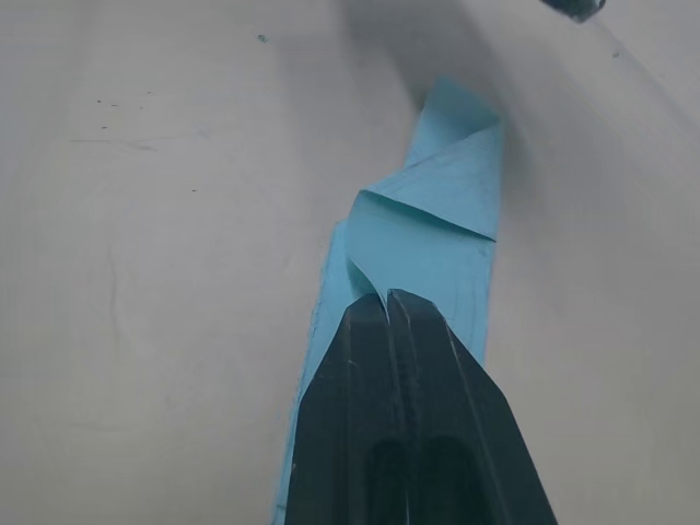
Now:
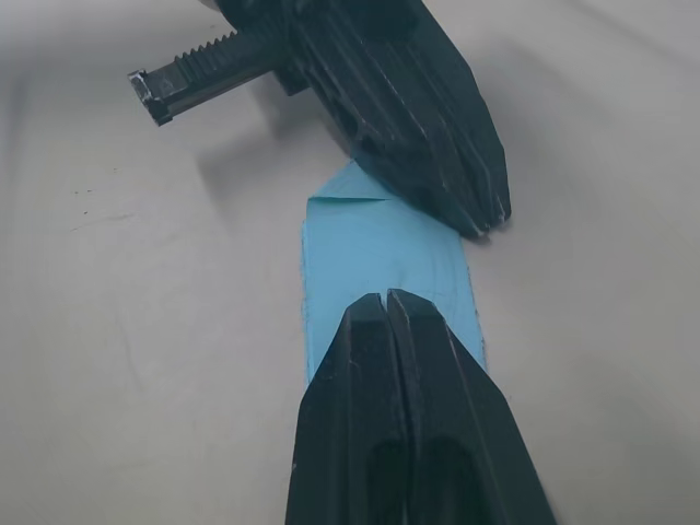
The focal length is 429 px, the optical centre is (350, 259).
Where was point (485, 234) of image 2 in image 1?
moved
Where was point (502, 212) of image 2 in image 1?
moved
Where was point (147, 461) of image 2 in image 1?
[59, 291]
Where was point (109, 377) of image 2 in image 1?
[51, 207]
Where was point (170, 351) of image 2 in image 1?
[120, 206]
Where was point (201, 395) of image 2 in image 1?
[136, 253]
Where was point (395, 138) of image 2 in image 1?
moved
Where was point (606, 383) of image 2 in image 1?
[506, 372]
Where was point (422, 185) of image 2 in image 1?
moved
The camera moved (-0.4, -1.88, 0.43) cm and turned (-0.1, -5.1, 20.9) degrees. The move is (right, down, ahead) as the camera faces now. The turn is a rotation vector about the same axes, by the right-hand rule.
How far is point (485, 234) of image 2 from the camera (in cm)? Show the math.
Match in image 1: it moved, so can't triangulate
Depth ≈ 11.9 cm
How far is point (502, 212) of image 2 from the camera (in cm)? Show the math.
Match in image 1: it moved, so can't triangulate
Depth ≈ 11.4 cm
